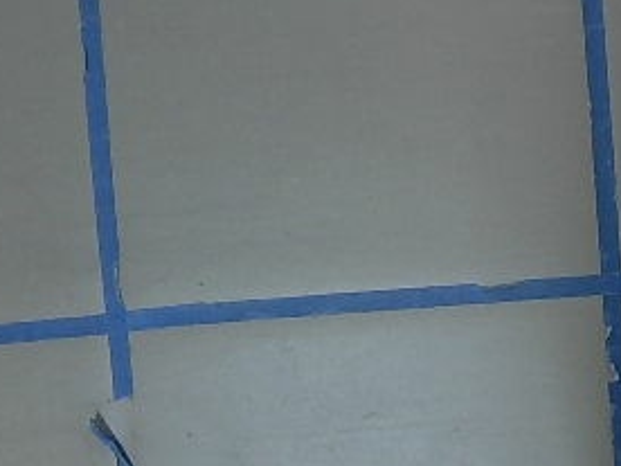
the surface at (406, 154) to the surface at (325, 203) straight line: 4.6 cm
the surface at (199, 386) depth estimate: 52.0 cm
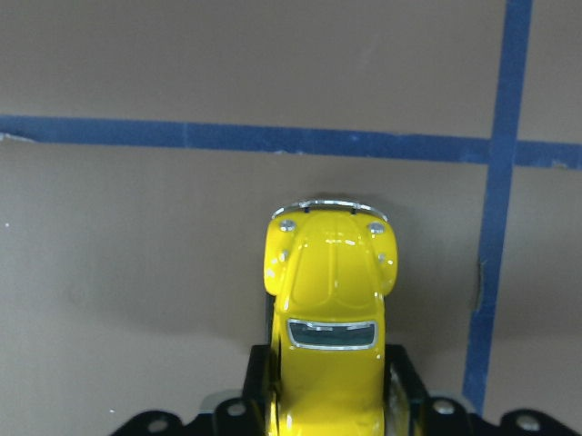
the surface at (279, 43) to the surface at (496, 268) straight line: 12.3 cm
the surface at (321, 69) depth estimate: 15.8 cm
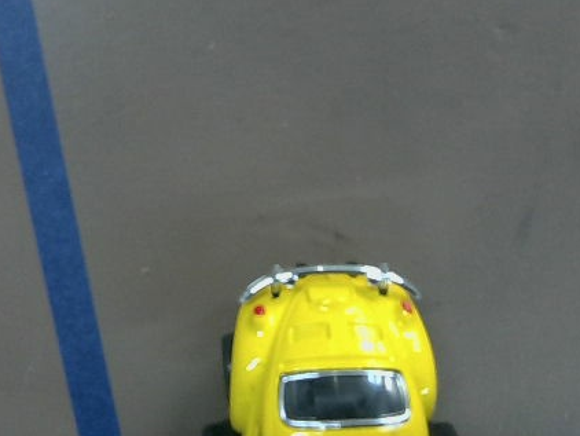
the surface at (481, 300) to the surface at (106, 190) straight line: 9.9 cm
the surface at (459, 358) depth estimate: 16.6 cm
